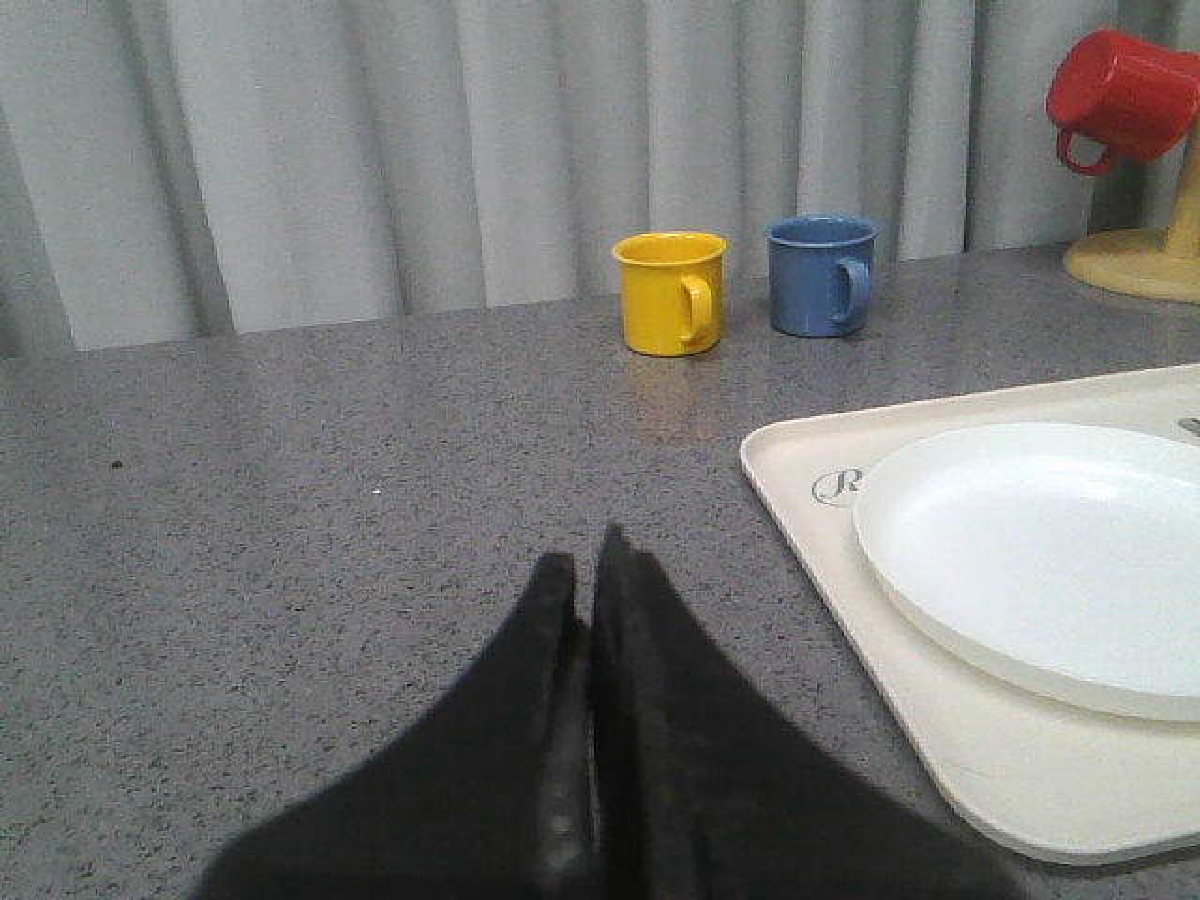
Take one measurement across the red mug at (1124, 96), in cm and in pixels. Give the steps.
True size ≈ 8.9 cm
Opposite edges: (1103, 171), (1141, 42)
Size in pixels = √((1141 - 1103)² + (171 - 42)²) = 134 px
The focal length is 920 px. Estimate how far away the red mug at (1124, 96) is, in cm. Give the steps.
Depth = focal length · true size / size in pixels = 920 · 8.9 / 134 = 61.1 cm
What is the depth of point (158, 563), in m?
0.436
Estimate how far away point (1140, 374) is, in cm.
51.7
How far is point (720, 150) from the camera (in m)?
0.729
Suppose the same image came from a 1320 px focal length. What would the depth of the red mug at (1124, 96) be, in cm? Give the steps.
Depth = focal length · true size / size in pixels = 1320 · 8.9 / 134 = 87.7 cm
